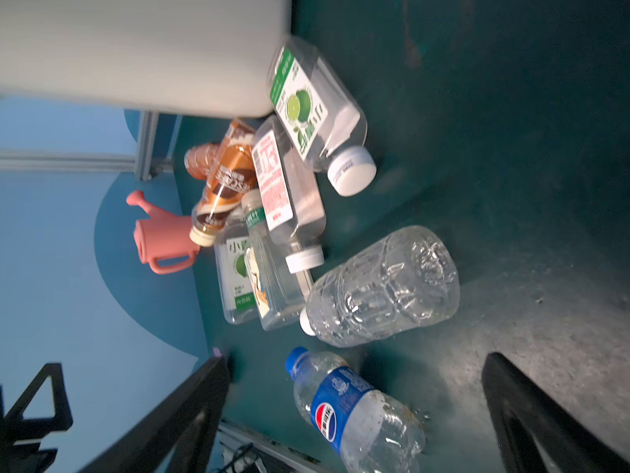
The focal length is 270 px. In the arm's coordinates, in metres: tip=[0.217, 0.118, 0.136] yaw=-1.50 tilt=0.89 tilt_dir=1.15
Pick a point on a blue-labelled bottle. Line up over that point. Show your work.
Blue-labelled bottle: at (352, 409)
Spot straight below the gripper: (481, 284)
Error right in the picture ≈ -0.079 m
Error up in the picture ≈ -0.106 m
Picture right, in the arm's axes = (cos(yaw), sin(yaw)) = (cos(-1.50), sin(-1.50)) = (0.071, -0.997)
Picture up, in the arm's axes = (-sin(yaw), cos(yaw)) = (0.997, 0.071)
Move = error right · picture right + error up · picture up = -0.079 · (0.071, -0.997) + (-0.106) · (0.997, 0.071) = (-0.111, 0.071) m
New position = tip + move = (0.217, 0.118) + (-0.111, 0.071) = (0.106, 0.189) m
Length of the move = √((-0.111)² + 0.071²) = 0.132 m
Lined up before the move (within 0.02 m)? 0.132 ≥ 0.02, so no
